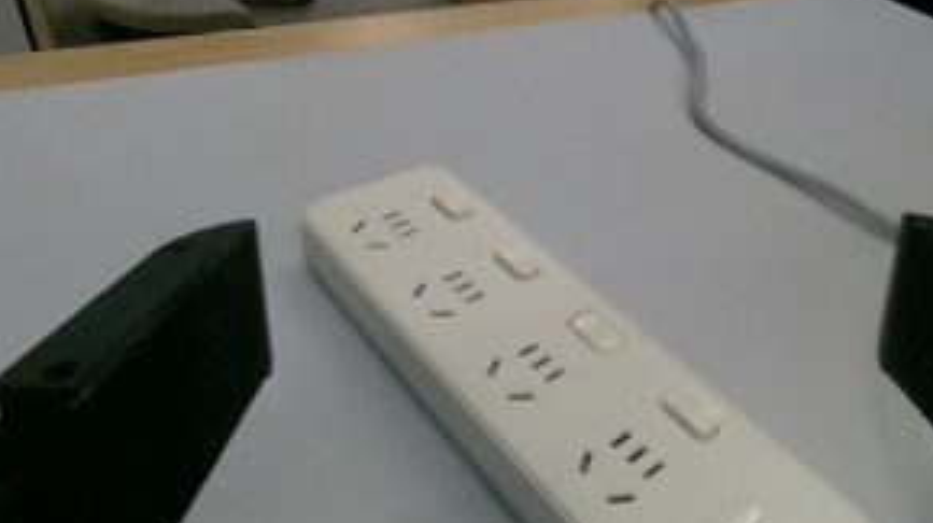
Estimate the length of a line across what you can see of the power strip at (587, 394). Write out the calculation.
Real size ≈ 7.1 cm
Edges: (502, 497), (638, 333)
Size in the image = √((638 - 502)² + (497 - 333)²) = 213 px
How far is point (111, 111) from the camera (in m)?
0.374
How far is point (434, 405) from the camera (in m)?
0.229
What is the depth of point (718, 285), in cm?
31.3
